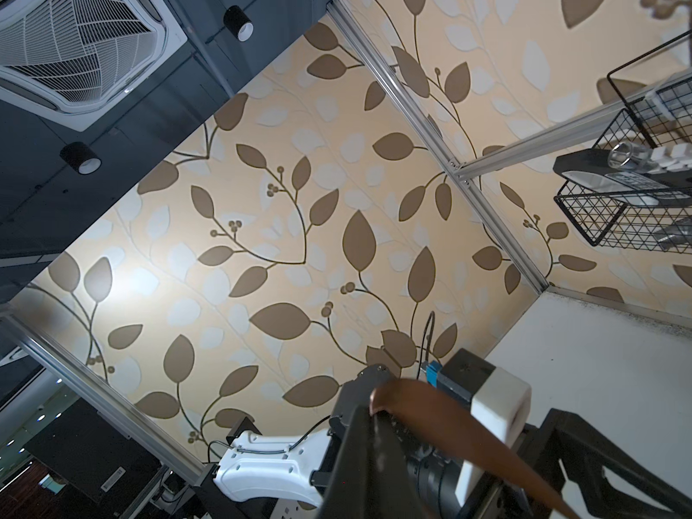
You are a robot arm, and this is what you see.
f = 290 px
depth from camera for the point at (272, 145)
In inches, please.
~31.6 inches
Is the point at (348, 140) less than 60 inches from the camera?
yes
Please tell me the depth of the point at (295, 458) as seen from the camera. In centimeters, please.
~35.2 centimeters
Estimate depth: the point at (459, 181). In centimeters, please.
~81.9 centimeters
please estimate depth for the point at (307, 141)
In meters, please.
~0.809 meters
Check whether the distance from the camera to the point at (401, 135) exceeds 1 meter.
no
